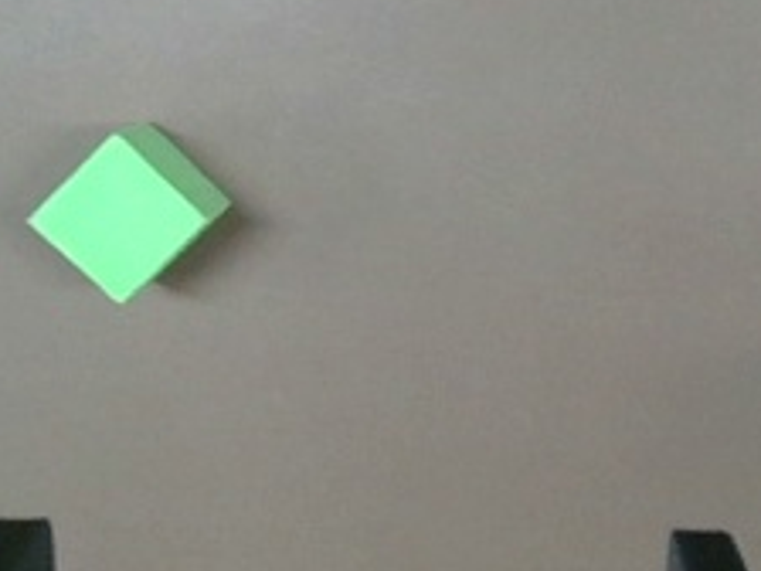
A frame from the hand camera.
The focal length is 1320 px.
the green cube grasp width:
72 millimetres
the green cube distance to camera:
618 millimetres
